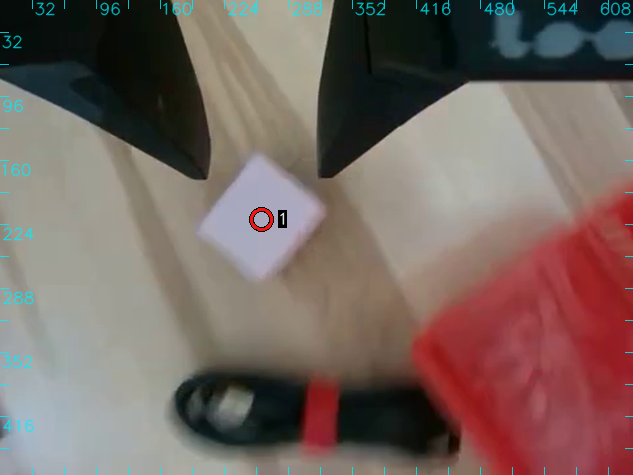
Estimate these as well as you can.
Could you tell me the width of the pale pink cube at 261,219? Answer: roughly 42mm
